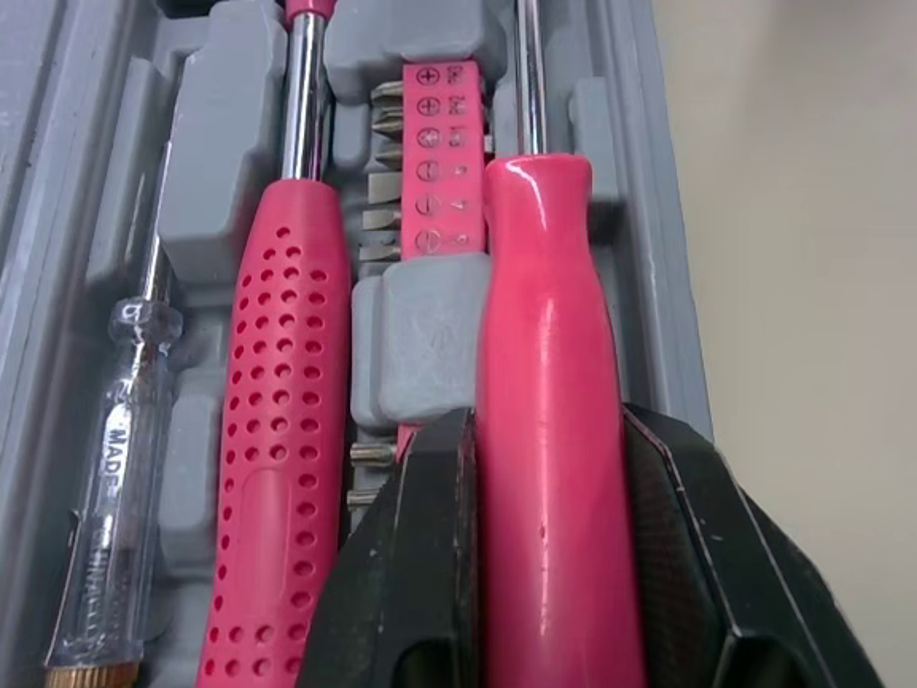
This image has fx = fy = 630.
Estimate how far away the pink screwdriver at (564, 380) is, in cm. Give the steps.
True span ≈ 1.9 cm
Edges: (478, 382), (617, 379)
Span in pixels = √((617 − 478)² + (382 − 379)²) = 139 px
Distance = focal length × true span / span in pixels = 630 × 1.9 / 139 = 8.6 cm
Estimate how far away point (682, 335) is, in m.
0.11
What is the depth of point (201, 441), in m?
0.11
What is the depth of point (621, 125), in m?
0.13
